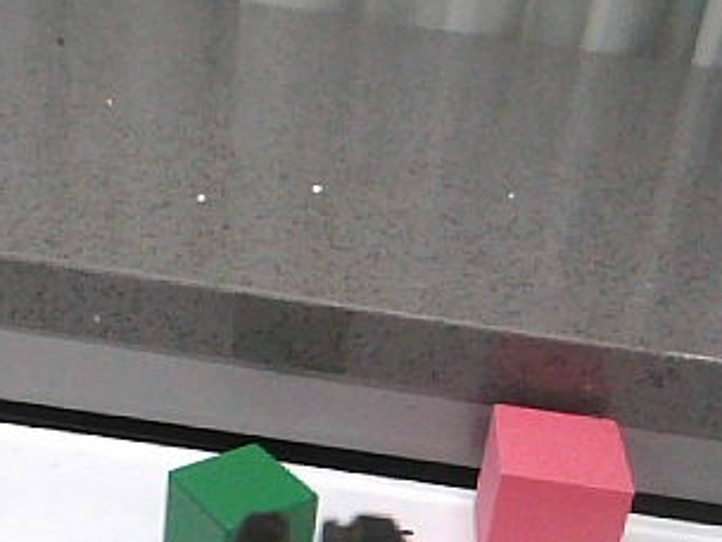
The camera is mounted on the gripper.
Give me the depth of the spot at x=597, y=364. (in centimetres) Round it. about 57 cm
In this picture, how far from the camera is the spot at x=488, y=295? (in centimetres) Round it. about 59 cm
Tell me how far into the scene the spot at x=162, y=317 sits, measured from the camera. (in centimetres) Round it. about 58 cm
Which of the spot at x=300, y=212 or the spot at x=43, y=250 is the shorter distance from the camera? the spot at x=43, y=250
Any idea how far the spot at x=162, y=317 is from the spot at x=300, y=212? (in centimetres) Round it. about 12 cm
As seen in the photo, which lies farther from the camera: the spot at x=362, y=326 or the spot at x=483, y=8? the spot at x=483, y=8
